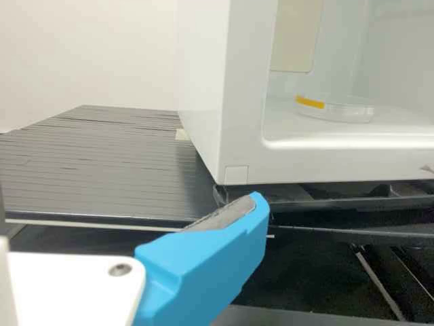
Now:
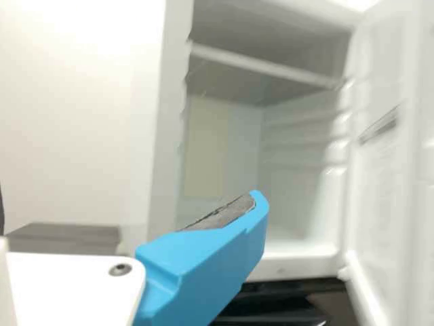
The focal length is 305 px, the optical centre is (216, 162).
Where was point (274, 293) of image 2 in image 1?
[414, 199]
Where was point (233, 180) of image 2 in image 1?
[328, 45]
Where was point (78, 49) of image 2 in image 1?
out of view
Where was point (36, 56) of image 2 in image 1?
out of view
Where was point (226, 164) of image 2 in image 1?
[319, 21]
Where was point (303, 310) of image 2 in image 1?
out of view
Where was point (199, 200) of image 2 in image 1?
[277, 74]
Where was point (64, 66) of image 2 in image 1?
out of view
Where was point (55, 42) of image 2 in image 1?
out of view
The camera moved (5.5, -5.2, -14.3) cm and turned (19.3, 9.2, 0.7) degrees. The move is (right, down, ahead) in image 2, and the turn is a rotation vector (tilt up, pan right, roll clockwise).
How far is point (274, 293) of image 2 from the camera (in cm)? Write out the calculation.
In image 1: (414, 199)
Lens distortion: small
Without the rotation = (414, 199) rotated by (-19.3, -9.2, -0.7) degrees = (366, 301)
Shift in x = 366 - 274 = 92 px
Pixels from centre = 366 - 216 = 150 px
Depth = (focal length * move right - pixels from centre * move ahead) / shift = (305 * 5.5 - 150 * (-14.3)) / 92 = (1677.5 - (-2145)) / 92 = 3822.5 / 92 = 41.5 cm
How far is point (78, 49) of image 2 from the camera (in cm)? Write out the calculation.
In image 1: out of view, so can't triangulate
Estimated depth: about 80.4 cm
